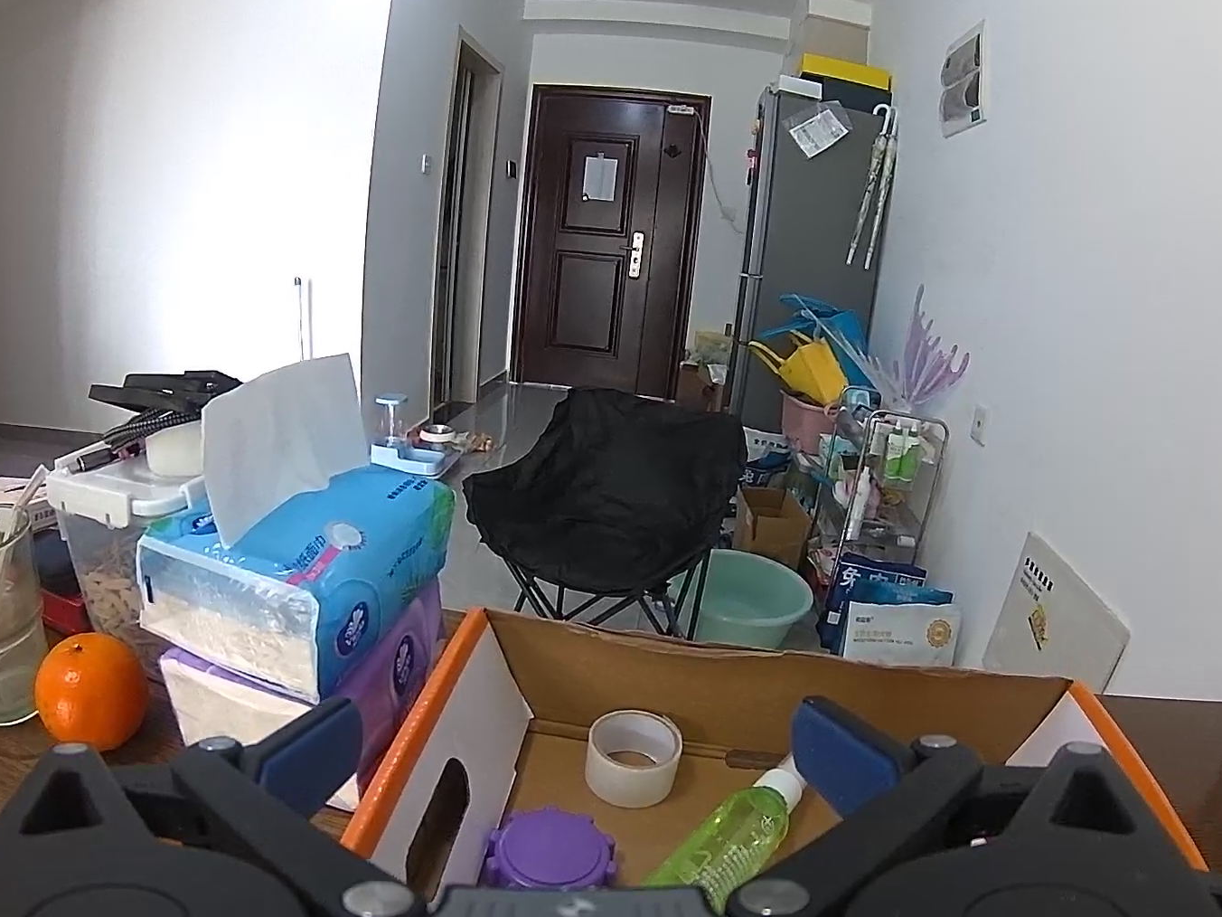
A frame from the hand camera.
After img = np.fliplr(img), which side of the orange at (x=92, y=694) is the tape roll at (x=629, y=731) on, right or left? left
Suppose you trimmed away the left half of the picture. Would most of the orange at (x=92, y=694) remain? no
